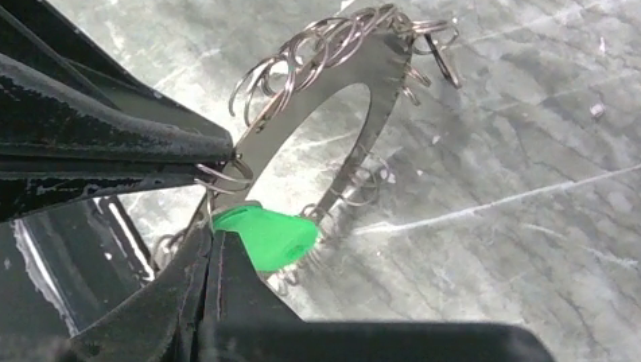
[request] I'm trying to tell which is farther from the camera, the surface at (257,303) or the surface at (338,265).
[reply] The surface at (338,265), by depth.
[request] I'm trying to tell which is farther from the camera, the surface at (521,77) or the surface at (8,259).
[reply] The surface at (8,259), by depth.
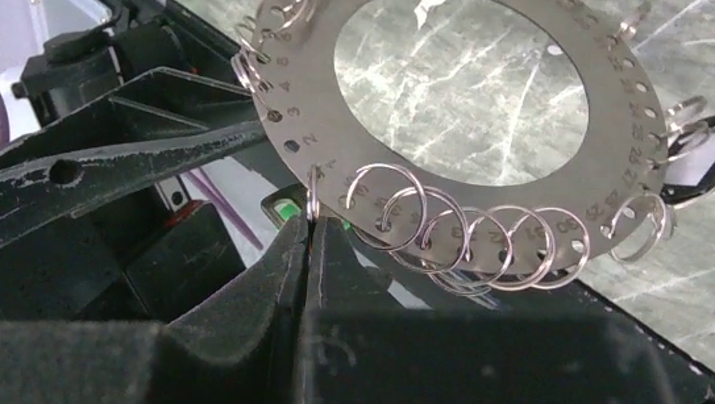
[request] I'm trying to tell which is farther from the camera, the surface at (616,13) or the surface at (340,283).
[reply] The surface at (616,13), by depth.
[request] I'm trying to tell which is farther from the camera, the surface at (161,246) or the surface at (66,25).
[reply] The surface at (66,25), by depth.
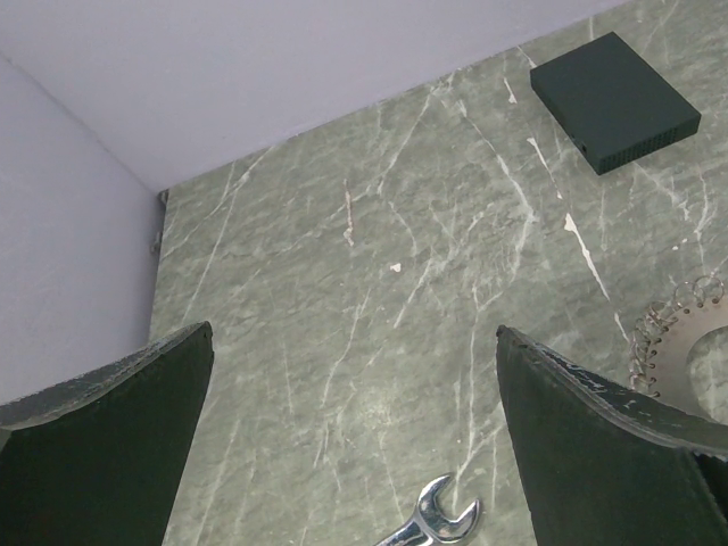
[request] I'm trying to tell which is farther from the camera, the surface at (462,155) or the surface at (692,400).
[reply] The surface at (462,155), by depth.
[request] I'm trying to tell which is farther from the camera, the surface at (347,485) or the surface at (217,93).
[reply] The surface at (217,93), by depth.
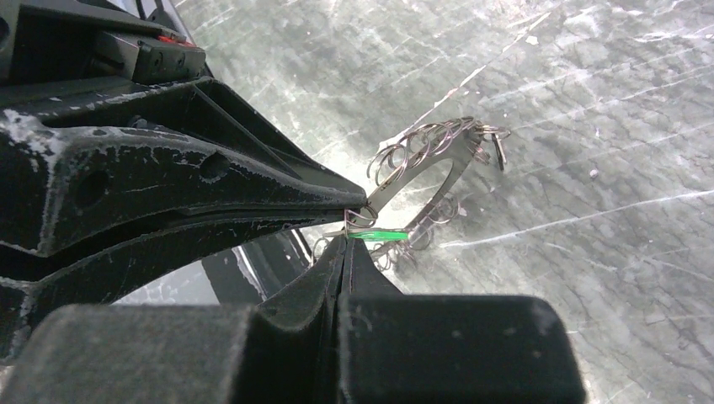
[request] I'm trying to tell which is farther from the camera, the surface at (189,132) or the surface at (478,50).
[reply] The surface at (478,50), by depth.
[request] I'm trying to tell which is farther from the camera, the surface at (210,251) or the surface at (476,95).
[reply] The surface at (476,95), by depth.
